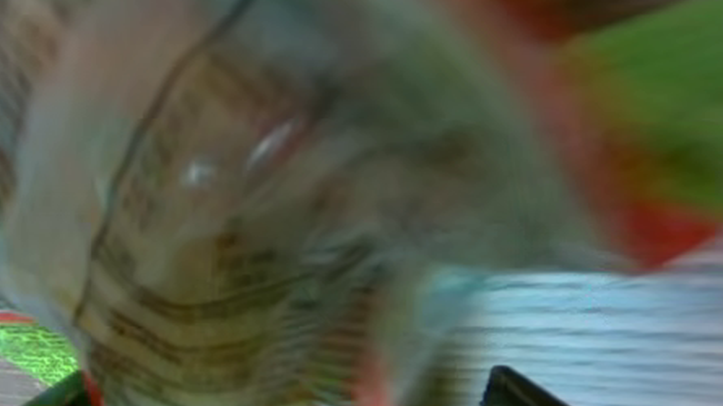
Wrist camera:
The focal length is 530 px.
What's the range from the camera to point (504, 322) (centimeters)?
12.0
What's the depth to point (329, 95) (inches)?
3.8
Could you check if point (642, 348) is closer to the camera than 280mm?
yes
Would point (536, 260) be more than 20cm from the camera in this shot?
no
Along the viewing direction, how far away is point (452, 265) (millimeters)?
113
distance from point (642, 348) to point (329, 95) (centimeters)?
8.3
